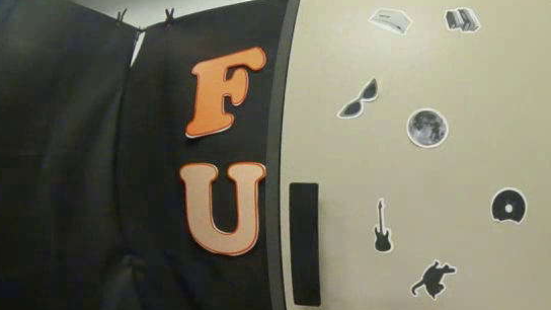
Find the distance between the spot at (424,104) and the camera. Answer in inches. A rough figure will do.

~11 inches.

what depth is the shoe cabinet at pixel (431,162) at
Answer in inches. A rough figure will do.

~11 inches.

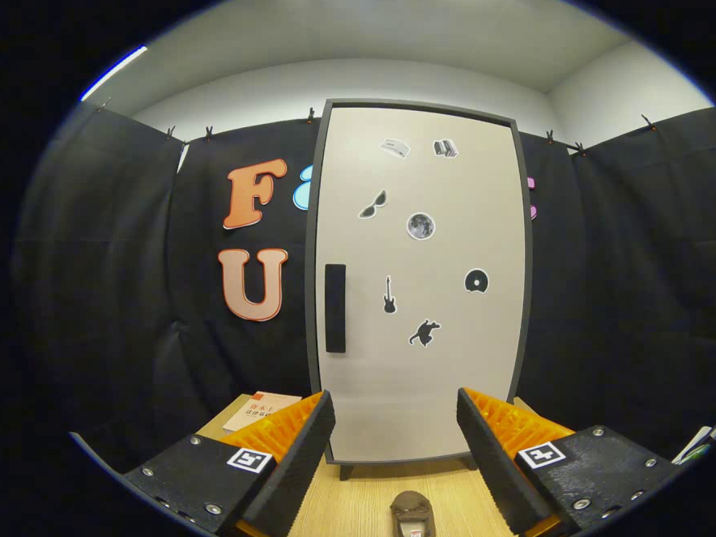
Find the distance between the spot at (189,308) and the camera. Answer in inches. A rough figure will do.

~39 inches.

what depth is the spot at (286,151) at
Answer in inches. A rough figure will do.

~39 inches.

